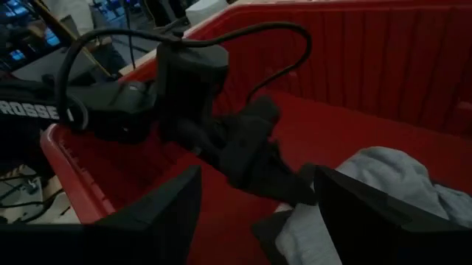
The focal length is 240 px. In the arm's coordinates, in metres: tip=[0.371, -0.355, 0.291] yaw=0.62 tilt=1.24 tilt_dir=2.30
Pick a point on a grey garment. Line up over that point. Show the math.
Grey garment: at (383, 183)
Where the gripper would land: below the image
Gap right in the image ≈ 0.096 m
Gap up in the image ≈ 0.083 m
Image right, in the arm's axes = (cos(yaw), sin(yaw)) = (cos(0.62), sin(0.62)) = (0.814, 0.581)
Image up, in the arm's axes = (-sin(yaw), cos(yaw)) = (-0.581, 0.814)
Move = gap right × image right + gap up × image up = 0.096 × (0.814, 0.581) + 0.083 × (-0.581, 0.814) = (0.030, 0.123) m
New position = tip + move = (0.371, -0.355) + (0.030, 0.123) = (0.401, -0.232) m
Length of the move = √(0.030² + 0.123²) = 0.127 m
Lined up before the move (within 0.02 m)? 0.127 ≥ 0.02, so no
